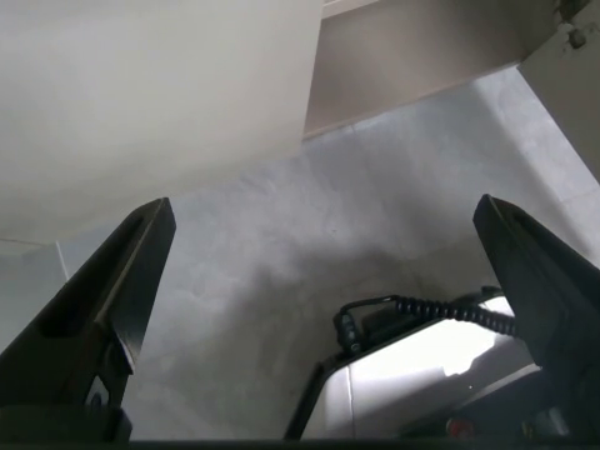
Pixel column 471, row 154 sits 0.743 m from the camera.
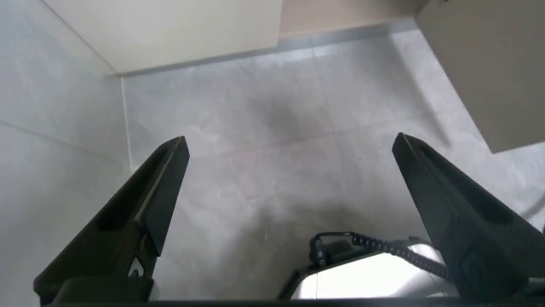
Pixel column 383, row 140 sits 0.766 m from the camera.
